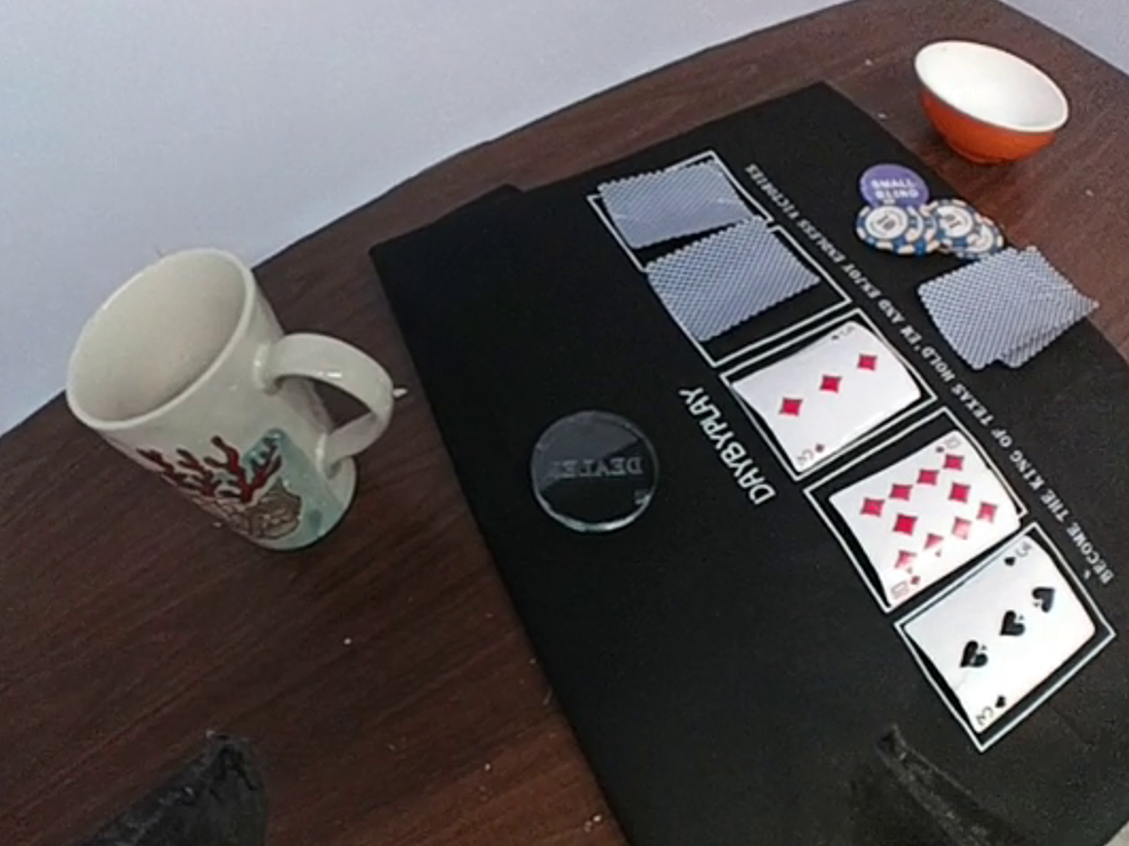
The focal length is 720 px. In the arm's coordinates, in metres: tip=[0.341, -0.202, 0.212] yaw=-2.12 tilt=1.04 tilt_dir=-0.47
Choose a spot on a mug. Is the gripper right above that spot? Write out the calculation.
Mug: pixel (205, 324)
Going straight down, the gripper lands at: (628, 830)
Offset right in the picture ~ -0.173 m
Offset up in the picture ~ 0.193 m
Picture right, in the arm's axes = (cos(yaw), sin(yaw)) = (cos(-2.12), sin(-2.12)) = (-0.522, -0.853)
Picture up, in the arm's axes = (-sin(yaw), cos(yaw)) = (0.853, -0.522)
Move = offset right * picture right + offset up * picture up = -0.173 * (-0.522, -0.853) + 0.193 * (0.853, -0.522) = (0.255, 0.047) m
Target = tip + move = (0.341, -0.202) + (0.255, 0.047) = (0.596, -0.155) m
Distance to move = sqrt(0.255**2 + 0.047**2) = 0.259 m
Lined up (within 0.02 m)? 0.259 >= 0.02, so no
